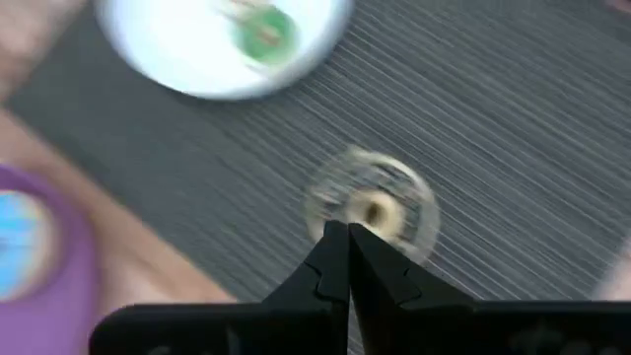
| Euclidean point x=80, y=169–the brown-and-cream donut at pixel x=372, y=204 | 24.0 centimeters |
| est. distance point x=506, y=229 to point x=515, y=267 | 2.8 centimeters |
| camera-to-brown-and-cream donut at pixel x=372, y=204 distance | 21.7 centimeters |
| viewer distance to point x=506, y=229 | 23.4 centimeters |
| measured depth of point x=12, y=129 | 27.3 centimeters |
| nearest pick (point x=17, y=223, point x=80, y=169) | point x=17, y=223 |
